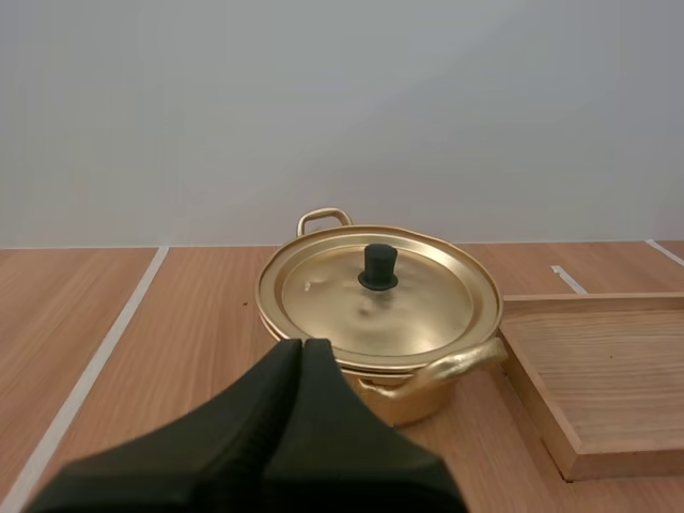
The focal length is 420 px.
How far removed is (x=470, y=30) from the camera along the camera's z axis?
1.304 feet

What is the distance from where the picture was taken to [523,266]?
47.3cm

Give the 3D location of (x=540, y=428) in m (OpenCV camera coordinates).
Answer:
(0.127, 0.115, 0.274)

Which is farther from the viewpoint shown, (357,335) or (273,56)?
(273,56)

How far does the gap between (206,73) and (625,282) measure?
0.488m

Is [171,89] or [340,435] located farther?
[171,89]

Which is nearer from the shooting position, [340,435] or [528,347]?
[340,435]

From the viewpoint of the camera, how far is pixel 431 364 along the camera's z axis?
210 mm

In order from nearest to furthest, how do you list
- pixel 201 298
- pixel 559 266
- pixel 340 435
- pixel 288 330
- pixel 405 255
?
1. pixel 340 435
2. pixel 288 330
3. pixel 405 255
4. pixel 201 298
5. pixel 559 266

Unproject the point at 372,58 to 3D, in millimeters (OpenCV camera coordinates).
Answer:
(22, -192, 403)

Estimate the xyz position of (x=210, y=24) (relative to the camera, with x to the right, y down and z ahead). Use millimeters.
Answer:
(-127, -211, 375)

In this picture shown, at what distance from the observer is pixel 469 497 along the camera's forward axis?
23.6 centimetres

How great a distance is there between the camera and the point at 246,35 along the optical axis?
38.3 cm

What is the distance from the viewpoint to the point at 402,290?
282 mm

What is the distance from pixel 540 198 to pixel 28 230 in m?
0.591

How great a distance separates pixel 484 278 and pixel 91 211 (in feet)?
1.370

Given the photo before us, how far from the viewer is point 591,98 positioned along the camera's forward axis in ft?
1.450

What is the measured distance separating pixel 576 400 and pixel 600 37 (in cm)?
35.4

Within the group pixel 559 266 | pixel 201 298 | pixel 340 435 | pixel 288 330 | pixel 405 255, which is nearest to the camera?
pixel 340 435

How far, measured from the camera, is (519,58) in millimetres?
414

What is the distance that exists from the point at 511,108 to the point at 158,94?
36.0 cm

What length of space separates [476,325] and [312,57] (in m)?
0.295

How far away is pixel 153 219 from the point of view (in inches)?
18.37
